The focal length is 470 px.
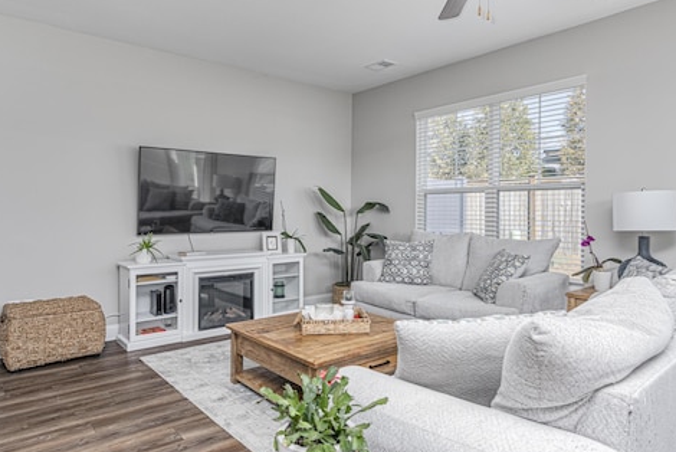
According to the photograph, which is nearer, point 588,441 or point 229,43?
point 588,441

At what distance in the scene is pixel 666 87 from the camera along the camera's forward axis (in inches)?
134

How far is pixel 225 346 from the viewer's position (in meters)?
4.16

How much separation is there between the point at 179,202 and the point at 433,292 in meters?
2.54

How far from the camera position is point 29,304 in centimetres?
377

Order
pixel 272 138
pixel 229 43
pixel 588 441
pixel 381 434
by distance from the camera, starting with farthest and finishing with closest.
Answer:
1. pixel 272 138
2. pixel 229 43
3. pixel 381 434
4. pixel 588 441

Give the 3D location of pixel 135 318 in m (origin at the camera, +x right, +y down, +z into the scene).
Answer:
(-1.73, 0.79, 4.10)

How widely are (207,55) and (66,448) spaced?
3571 millimetres

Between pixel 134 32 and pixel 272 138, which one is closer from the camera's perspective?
pixel 134 32

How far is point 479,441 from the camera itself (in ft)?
3.54

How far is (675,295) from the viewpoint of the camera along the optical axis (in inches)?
61.6

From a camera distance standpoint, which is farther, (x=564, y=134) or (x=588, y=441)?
(x=564, y=134)

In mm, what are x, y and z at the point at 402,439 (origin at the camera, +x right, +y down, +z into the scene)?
(157, 523, 1189)

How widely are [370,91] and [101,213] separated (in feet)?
11.2

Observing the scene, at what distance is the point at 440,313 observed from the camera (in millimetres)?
3619

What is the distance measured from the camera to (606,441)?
3.44 ft

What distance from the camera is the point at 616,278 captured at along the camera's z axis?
3.47 meters

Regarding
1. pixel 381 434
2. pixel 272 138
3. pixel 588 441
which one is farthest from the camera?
pixel 272 138

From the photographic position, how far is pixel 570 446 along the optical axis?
101cm

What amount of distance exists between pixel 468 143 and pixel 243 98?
244cm

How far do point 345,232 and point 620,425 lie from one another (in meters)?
5.05

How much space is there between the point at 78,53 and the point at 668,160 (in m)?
4.80

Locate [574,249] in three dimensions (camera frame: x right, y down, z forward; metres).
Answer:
(1.98, 0.19, 3.98)
